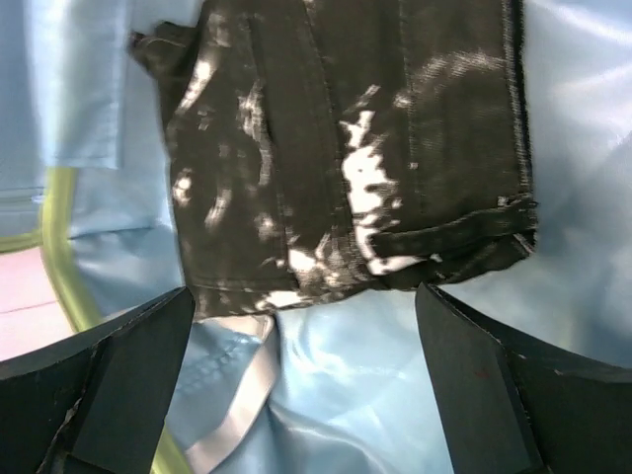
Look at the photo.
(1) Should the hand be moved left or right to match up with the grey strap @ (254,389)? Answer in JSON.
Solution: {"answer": "left"}
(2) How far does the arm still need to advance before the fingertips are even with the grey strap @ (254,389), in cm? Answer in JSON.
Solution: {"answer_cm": 2.6}
